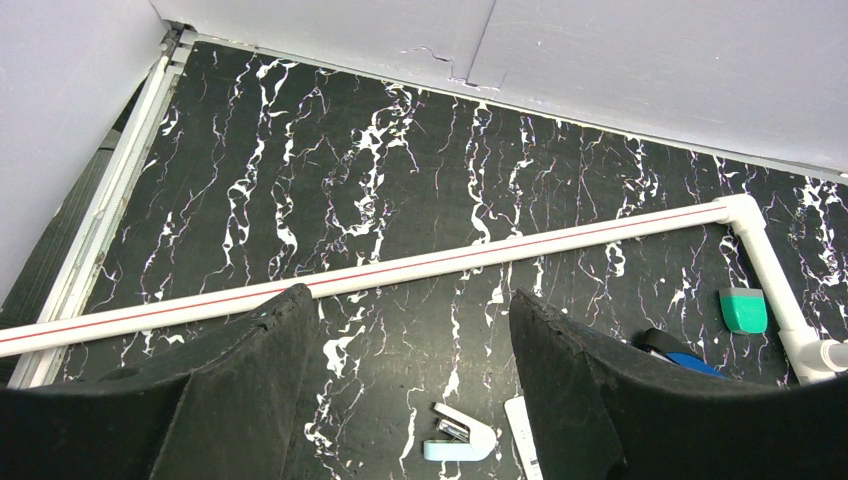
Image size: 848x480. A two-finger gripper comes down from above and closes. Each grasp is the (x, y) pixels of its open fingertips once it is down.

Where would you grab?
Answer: [[734, 276], [745, 350]]

